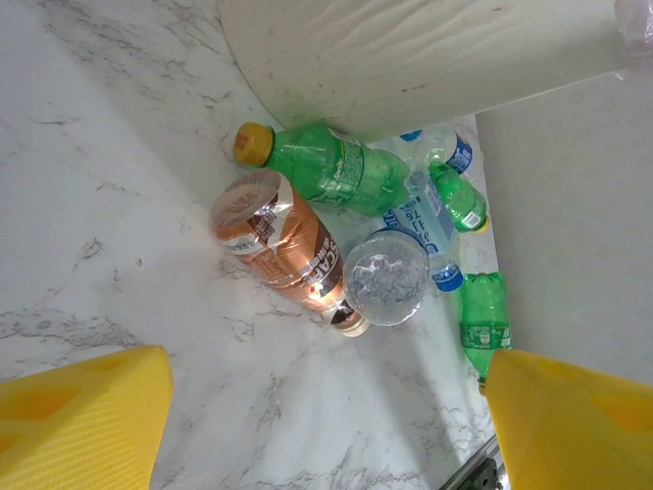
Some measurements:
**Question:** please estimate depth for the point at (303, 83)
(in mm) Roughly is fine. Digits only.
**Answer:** 297

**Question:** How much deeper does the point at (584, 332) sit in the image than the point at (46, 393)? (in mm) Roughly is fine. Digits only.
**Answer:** 587

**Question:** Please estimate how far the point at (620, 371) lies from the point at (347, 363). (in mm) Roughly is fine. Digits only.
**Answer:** 530

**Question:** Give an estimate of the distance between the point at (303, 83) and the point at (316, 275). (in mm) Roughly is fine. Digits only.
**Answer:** 143

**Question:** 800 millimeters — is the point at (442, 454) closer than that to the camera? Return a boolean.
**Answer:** True

